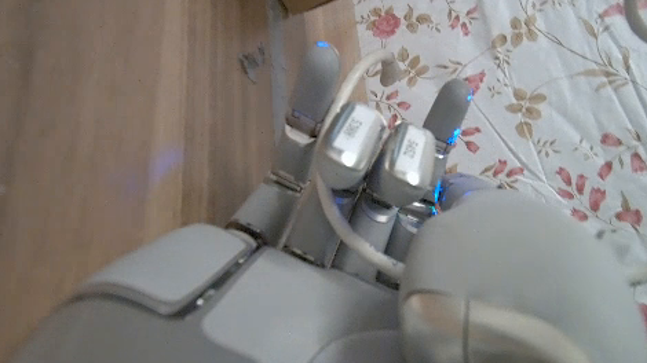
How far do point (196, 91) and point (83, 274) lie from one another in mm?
83

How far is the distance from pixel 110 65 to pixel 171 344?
3.72 inches

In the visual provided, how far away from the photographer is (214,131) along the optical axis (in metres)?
0.152

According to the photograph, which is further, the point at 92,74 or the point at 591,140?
the point at 591,140

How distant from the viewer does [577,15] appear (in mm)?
393

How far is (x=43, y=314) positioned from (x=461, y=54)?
0.512 metres

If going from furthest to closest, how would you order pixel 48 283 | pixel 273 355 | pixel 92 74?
pixel 92 74 → pixel 48 283 → pixel 273 355

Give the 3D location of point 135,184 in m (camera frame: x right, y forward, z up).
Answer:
(-0.061, 0.111, -0.002)

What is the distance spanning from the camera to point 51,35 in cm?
10.0

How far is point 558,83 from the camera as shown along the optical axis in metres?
0.384

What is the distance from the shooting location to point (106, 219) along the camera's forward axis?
10.1cm

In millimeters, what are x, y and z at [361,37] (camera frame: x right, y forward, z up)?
(70, 546, 231)

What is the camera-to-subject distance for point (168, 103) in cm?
13.2

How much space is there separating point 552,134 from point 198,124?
42.6 cm

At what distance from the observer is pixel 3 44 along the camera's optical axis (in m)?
0.090

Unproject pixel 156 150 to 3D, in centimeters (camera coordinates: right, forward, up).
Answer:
(-6.0, 12.2, 1.0)

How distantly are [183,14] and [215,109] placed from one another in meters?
0.040

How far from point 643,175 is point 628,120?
0.067 metres

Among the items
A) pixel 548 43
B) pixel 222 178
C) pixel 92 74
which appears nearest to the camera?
pixel 92 74

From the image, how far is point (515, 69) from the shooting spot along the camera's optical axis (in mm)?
414

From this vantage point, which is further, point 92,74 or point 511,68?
point 511,68

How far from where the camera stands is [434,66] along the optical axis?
471mm

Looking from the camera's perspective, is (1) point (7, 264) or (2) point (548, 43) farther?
(2) point (548, 43)
